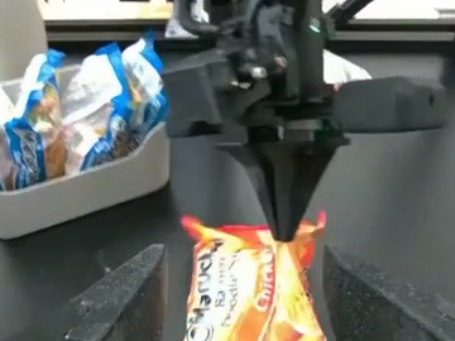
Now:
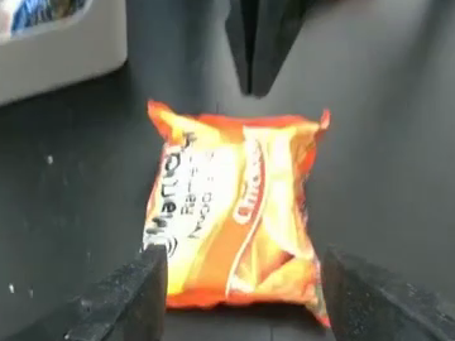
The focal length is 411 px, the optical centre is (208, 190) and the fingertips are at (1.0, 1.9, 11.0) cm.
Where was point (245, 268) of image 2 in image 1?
out of view
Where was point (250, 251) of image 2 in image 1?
[270, 333]
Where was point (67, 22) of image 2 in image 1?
[124, 159]
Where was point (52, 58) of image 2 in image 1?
[110, 185]
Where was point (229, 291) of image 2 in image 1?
out of view
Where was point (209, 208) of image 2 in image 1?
[236, 300]
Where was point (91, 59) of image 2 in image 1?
[140, 183]
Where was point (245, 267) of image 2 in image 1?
out of view
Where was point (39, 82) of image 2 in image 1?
[98, 202]
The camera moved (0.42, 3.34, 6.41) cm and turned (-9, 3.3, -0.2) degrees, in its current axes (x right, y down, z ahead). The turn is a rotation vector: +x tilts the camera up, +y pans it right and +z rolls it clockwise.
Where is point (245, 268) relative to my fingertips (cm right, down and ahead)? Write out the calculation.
Same point in image 1: out of view, so can't triangulate
Depth by eye ≈ 20.2 cm
Right of the camera = (x - centre x) × depth / focal length = (245 - 208) × 20.2 / 411 = 1.8 cm
Down from the camera = (y - centre y) × depth / focal length = (268 - 190) × 20.2 / 411 = 3.8 cm
Offset = (right, down, depth) - fingertips = (1.8, 3.8, 20.2) - (1.0, 1.9, 11.0) = (0.8, 1.9, 9.2) cm
Between the fingers? no
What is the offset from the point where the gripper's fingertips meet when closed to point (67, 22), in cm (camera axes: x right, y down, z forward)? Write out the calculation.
Same point in image 1: (124, 159)
Lens distortion: small
Corrected for the turn = (124, 159) rotated by (9, -3.3, 0.2) degrees = (97, 91)
Disparity in y = 91 - 22 = 69 px
Pixels from centre = 91 - 190 = -99 px
Depth = (focal length × move down - pixels from centre × move ahead) / disparity = (411 × 3.34 - (-99) × 6.41) / 69 = (1372.74 - (-634.59)) / 69 = 2007.33 / 69 = 29.1 cm
Right of the camera ≈ -10.0 cm
Down from the camera ≈ -12.0 cm
Offset = (right, down, depth) - fingertips = (-10.0, -12.0, 29.1) - (1.0, 1.9, 11.0) = (-11.0, -13.9, 18.1) cm
Between the fingers? no
